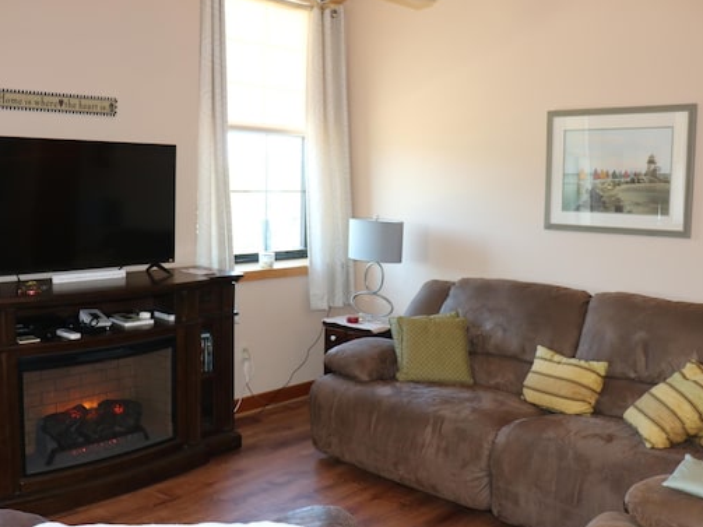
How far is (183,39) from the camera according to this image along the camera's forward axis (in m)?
4.37

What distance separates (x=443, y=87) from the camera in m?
4.87

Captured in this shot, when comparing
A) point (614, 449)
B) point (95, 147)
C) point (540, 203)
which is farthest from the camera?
point (540, 203)

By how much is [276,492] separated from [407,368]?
37.3 inches

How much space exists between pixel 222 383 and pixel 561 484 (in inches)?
76.7

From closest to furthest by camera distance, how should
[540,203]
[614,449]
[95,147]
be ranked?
[614,449] → [95,147] → [540,203]

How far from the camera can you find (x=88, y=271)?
386 centimetres

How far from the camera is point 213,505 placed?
359 centimetres

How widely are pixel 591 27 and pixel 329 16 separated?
5.93ft

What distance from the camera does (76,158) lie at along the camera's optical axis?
366cm

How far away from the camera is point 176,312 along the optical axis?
3923mm

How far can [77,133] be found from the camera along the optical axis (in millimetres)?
3945

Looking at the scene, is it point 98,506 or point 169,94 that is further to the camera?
point 169,94

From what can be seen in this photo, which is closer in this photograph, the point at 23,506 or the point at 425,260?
the point at 23,506

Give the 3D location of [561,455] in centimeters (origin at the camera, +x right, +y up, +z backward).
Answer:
(89, -81, -320)

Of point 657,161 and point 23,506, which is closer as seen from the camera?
point 23,506

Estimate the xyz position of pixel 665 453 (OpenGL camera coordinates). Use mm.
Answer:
(1269, -767, -3068)

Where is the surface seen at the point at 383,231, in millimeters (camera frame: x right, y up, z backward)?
(199, 200, -4657)

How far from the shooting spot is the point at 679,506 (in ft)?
7.66

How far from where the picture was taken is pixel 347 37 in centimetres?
532

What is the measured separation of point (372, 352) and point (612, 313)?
1.26m

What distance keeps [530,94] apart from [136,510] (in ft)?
10.3

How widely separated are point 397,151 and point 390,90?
43 centimetres
